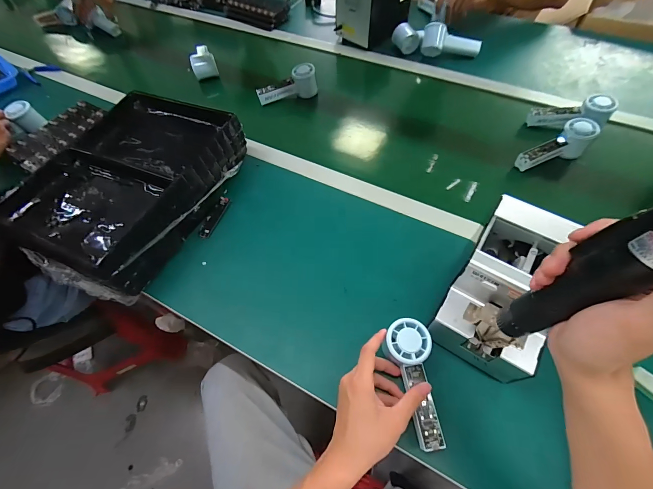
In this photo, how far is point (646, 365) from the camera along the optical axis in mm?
416

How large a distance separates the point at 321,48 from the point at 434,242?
0.728m

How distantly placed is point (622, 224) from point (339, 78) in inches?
37.40

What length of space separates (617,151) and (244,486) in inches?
37.50

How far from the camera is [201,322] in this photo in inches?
18.54

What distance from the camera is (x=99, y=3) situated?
0.968m

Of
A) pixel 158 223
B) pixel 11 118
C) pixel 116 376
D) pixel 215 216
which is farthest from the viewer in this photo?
pixel 116 376

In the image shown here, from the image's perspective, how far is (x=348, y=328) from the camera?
1.597ft

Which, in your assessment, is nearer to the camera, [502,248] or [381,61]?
[502,248]

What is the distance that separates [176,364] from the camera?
1114 millimetres

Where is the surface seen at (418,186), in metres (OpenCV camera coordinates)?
(0.188, -0.119, 0.630)

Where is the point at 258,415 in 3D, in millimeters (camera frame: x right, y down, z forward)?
(-128, 323, 579)

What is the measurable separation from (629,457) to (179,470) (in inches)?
46.31

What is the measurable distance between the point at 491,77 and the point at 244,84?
3.493 ft

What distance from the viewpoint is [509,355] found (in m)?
0.363

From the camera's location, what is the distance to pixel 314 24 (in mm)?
976

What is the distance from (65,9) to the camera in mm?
981

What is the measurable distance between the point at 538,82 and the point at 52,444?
1.791 m

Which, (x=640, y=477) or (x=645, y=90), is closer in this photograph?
(x=640, y=477)

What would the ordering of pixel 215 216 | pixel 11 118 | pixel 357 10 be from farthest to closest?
pixel 357 10 > pixel 11 118 > pixel 215 216

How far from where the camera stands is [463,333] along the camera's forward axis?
0.386m

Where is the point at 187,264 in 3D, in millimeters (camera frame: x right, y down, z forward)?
(-240, 35, 531)
